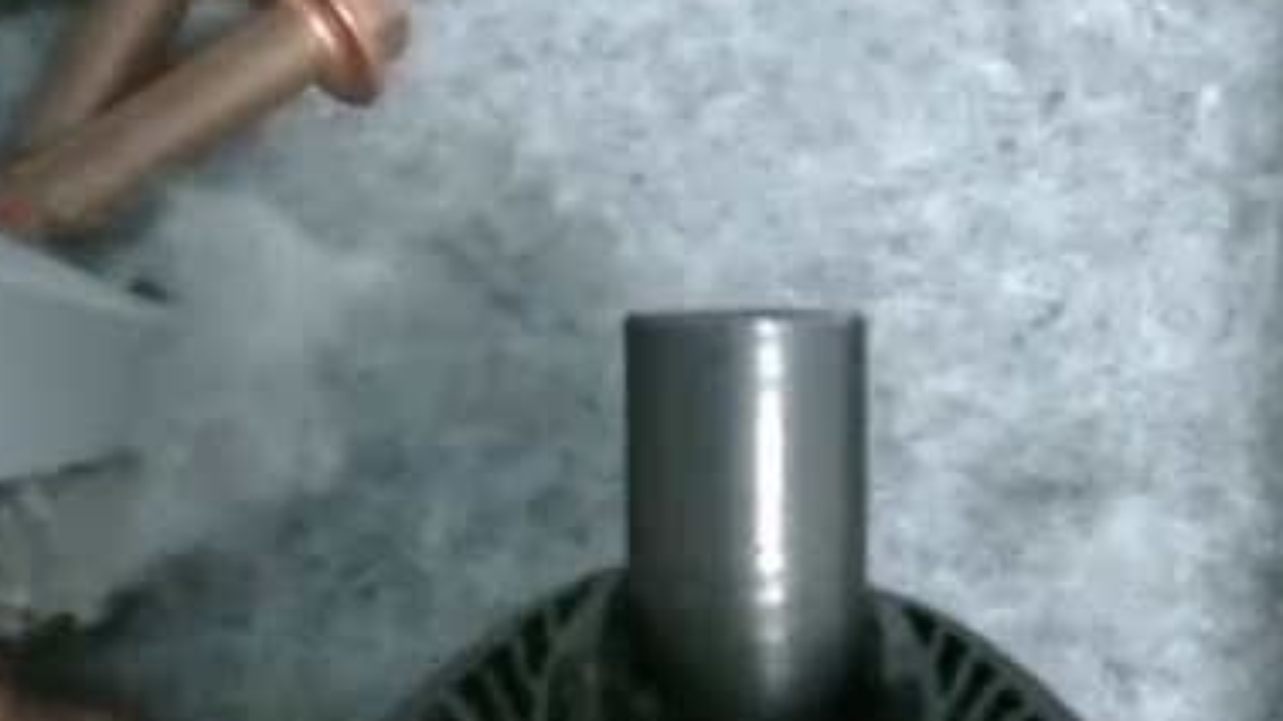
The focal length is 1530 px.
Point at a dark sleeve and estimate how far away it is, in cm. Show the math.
Position in the image: (743, 545)
Edges: (626, 555), (865, 552)
Size in pixels = √((865 - 626)² + (555 - 552)²) = 239 px
Actual size ≈ 1.8 cm
Depth = focal length × actual size / size in pixels = 1530 × 1.8 / 239 = 11.5 cm
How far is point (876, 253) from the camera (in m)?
0.181
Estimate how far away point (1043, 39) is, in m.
0.197
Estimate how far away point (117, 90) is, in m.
0.165
